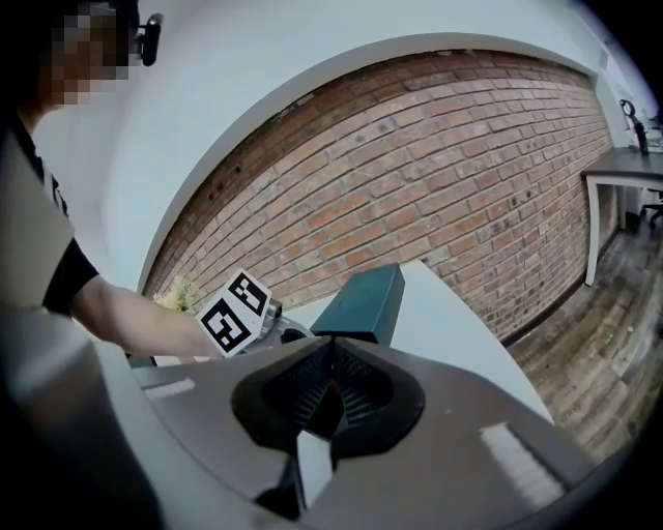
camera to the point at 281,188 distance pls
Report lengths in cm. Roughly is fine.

52 cm

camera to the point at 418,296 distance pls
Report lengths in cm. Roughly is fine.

34 cm

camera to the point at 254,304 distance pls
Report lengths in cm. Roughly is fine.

18 cm

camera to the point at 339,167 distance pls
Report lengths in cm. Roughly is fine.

47 cm

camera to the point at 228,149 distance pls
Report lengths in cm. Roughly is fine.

44 cm

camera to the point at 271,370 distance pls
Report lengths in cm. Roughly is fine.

6 cm

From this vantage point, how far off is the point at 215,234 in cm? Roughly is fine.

63 cm

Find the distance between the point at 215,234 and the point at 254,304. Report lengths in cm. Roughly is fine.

67 cm

